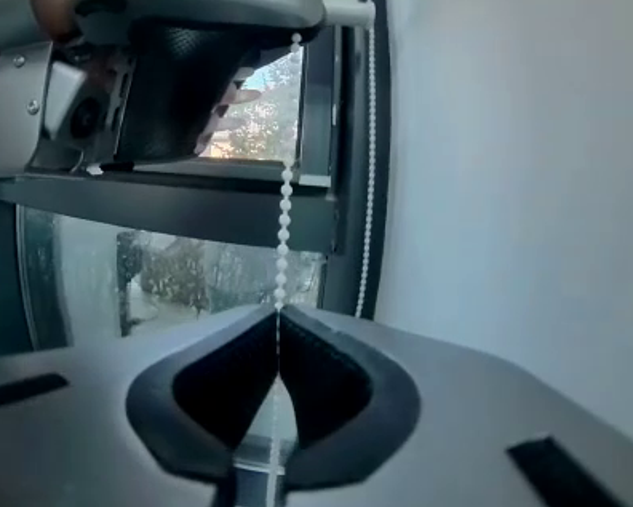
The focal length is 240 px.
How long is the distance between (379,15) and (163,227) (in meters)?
0.342

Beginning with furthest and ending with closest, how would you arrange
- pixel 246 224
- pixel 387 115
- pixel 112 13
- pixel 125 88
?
pixel 246 224 > pixel 387 115 > pixel 125 88 > pixel 112 13

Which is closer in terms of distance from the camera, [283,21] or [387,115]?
[283,21]

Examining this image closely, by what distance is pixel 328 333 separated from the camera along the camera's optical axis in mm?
70

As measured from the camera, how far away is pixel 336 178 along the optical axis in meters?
0.247

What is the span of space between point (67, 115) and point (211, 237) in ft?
0.689

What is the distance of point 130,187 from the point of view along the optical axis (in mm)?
244

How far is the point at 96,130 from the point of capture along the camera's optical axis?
3.08 inches

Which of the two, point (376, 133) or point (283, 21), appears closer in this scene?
point (283, 21)

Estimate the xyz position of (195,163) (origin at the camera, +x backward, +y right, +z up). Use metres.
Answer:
(-0.229, -0.132, 0.094)

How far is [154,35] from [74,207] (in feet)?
1.085

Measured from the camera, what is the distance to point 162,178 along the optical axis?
24.2 cm

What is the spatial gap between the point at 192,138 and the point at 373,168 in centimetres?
14.9

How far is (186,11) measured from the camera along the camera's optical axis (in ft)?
0.204

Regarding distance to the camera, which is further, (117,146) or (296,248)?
(296,248)

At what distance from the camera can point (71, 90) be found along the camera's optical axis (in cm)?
5.3

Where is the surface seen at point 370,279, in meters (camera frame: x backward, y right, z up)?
(-0.229, 0.049, -0.024)

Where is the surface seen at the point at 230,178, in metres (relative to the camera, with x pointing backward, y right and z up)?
(-0.236, -0.090, 0.078)

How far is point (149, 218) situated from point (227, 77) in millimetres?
236

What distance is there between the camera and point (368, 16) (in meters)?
0.092

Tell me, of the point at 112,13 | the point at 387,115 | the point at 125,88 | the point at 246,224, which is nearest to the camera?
the point at 112,13

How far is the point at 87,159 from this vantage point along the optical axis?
0.273ft

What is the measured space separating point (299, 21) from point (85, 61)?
116 millimetres
